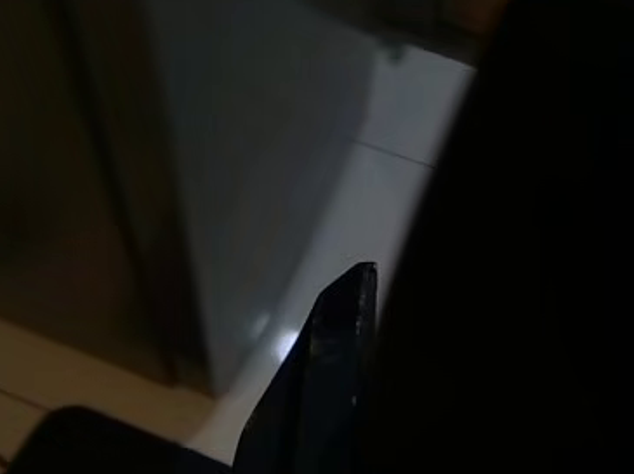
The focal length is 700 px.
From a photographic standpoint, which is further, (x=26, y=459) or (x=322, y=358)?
(x=26, y=459)

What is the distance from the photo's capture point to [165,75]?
0.377 m

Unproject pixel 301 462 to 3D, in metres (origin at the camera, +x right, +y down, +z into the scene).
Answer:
(-0.001, 0.023, 0.071)

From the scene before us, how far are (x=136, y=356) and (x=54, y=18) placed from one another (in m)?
0.488

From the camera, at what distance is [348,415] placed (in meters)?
0.074

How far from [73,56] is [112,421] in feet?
1.769

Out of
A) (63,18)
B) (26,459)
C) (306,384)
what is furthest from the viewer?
(26,459)

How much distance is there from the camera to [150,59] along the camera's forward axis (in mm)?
358

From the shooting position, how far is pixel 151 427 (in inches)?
31.85

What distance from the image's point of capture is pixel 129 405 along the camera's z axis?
82.4 cm

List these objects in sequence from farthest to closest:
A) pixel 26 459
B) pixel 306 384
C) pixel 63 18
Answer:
pixel 26 459 > pixel 63 18 > pixel 306 384

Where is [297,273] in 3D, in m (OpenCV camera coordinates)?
(-0.023, 0.047, 0.907)

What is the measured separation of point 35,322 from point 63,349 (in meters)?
0.051

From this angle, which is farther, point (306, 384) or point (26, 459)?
point (26, 459)

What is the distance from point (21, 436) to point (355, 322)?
816 mm

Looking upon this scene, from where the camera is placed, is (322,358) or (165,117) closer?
(322,358)

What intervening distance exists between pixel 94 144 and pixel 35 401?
0.492 meters

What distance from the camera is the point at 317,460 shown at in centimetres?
7.1

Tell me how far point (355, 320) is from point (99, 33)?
0.306 m

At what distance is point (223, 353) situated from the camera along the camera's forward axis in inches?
28.60

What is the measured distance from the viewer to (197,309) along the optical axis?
23.98 inches

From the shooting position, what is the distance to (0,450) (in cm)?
80.0

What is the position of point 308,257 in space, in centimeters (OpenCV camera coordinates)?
(-1.0, 2.7, 92.0)
